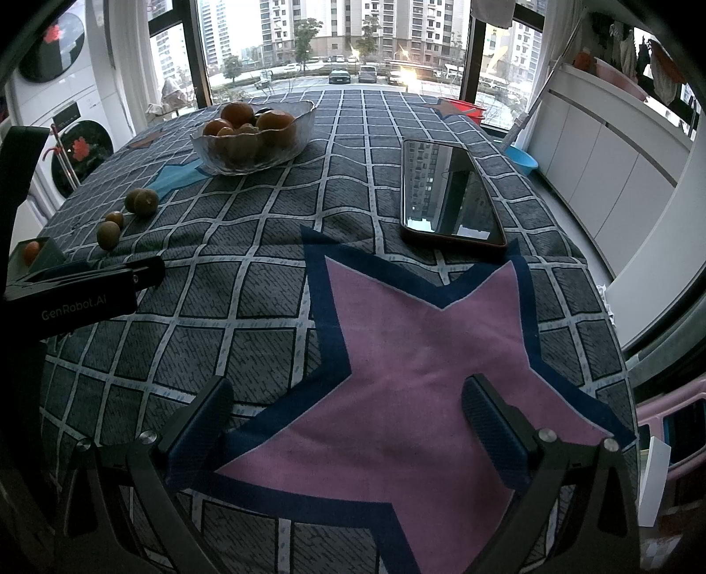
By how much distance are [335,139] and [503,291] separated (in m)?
0.244

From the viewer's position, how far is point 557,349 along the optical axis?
11.6 cm

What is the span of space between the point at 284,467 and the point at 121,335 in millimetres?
130

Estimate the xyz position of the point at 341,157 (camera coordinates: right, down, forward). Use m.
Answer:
(-0.004, -0.132, 0.224)

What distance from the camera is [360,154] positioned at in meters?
0.242

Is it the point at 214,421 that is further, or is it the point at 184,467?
the point at 214,421

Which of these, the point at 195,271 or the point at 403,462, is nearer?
the point at 403,462

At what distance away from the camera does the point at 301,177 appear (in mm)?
214

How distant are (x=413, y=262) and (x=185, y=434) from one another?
0.139 m

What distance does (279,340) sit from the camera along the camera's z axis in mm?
127

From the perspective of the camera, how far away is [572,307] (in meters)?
0.127

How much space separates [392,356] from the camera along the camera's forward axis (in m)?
0.121

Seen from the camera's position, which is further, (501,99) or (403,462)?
(501,99)

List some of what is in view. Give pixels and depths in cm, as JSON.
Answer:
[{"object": "pink star", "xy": [419, 353], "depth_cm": 12.1}]

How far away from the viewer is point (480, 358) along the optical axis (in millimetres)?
117

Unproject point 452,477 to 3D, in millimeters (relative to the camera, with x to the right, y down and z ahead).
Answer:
(44, 71, 88)

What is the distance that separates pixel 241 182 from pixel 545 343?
261mm

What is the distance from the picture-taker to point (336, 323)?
132 millimetres
